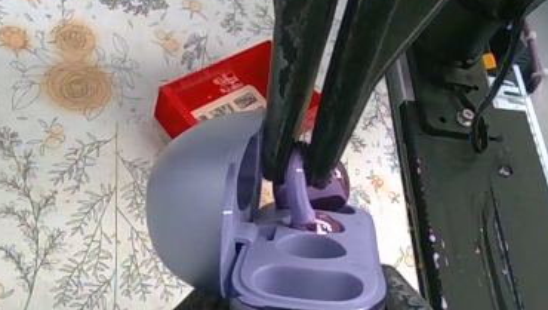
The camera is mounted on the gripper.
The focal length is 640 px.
**Question:** Camera-to-surface at (24,209) range, in mm? Roughly is fine. Number only.
**Answer:** 383

**Question:** Camera-to-surface at (418,206) range, in mm? Roughly is fine. Number only.
**Answer:** 470

**Question:** Camera-to-surface at (427,199) range, in mm? Roughly is fine. Number only.
**Answer:** 468

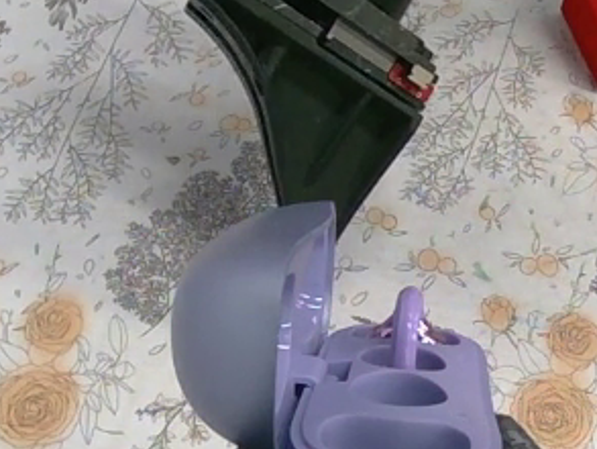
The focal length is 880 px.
**Question:** Camera-to-surface at (13,94) range, in mm? Roughly is fine. Number only.
**Answer:** 500

**Question:** Camera-to-surface at (27,254) range, in mm? Roughly is fine. Number only.
**Answer:** 448

**Question:** Camera-to-surface at (333,39) range, in mm? Roughly is fine. Number only.
**Answer:** 348

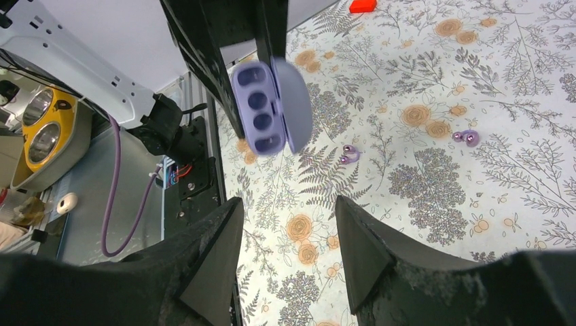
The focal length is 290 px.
**Question:** Camera-to-surface at (367,70) range, in mm? Roughly is fine. Number only.
**Answer:** 518

**Question:** Camera-to-surface at (263,269) range, in mm? Roughly is fine. Number only.
**Answer:** 419

**Question:** Camera-to-surface at (37,160) range, in mm? Roughly is fine. Number only.
**Answer:** 824

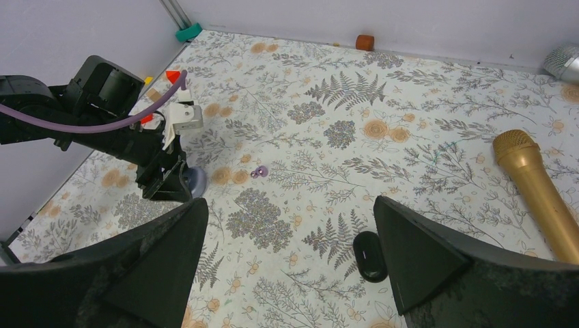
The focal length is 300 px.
**Question:** Camera-to-surface at (186,228) range, in mm? Roughly is fine. Number only.
**Answer:** 120

**Question:** Camera-to-surface at (311,82) range, in mm? Roughly is fine. Number only.
**Answer:** 606

**Question:** Camera-to-surface at (138,310) range, in mm? Roughly is fine. Number only.
**Answer:** 84

